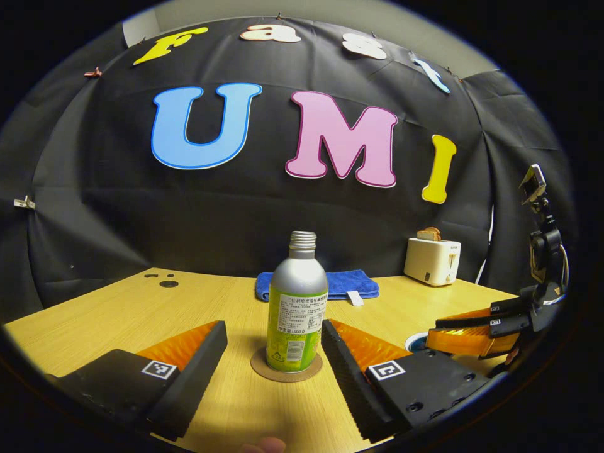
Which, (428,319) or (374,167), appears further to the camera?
(374,167)

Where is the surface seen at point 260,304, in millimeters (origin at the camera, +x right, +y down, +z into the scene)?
(-88, 198, 409)

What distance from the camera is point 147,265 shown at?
49.0 centimetres

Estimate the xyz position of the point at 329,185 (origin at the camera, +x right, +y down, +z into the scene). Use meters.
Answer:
(0.080, -0.128, 0.551)

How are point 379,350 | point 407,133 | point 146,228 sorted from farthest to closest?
point 407,133 > point 146,228 > point 379,350

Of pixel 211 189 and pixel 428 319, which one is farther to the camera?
pixel 211 189

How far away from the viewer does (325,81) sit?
0.481 m

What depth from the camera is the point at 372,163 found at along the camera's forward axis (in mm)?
558

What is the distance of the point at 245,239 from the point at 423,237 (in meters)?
0.616

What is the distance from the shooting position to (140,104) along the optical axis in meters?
0.364

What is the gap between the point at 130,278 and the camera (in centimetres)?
40.8

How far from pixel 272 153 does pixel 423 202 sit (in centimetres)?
55.1

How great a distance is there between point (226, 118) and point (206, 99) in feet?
0.360

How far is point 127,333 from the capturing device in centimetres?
18.3

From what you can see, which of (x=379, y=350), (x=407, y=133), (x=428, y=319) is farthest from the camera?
(x=407, y=133)

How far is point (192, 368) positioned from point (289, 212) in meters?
0.492

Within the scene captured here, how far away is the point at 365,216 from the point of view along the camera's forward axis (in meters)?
0.597

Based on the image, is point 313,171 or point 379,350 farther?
point 313,171

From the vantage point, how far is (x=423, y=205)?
641 millimetres

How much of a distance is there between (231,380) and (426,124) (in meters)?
0.975

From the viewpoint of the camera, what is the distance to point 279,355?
183 millimetres

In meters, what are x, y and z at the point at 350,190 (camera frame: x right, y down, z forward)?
(0.142, -0.119, 0.567)

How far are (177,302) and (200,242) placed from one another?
0.214 metres
